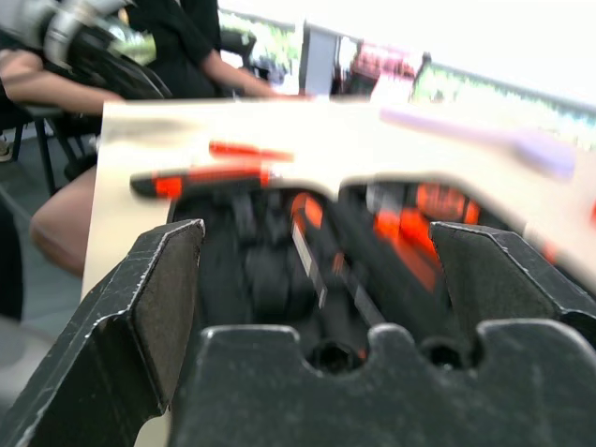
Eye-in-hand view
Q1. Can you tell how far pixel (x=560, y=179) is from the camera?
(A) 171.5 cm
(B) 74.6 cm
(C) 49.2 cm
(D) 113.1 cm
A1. C

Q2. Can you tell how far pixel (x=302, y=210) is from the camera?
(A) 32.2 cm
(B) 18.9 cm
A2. A

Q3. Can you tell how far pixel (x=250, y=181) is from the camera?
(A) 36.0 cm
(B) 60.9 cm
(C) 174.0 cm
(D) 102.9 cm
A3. A

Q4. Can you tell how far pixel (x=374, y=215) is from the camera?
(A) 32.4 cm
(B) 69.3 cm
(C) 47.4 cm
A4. A

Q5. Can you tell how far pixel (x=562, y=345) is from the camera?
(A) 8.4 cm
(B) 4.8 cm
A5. B

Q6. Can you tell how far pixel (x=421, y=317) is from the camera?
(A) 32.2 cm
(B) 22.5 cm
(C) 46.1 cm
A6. B

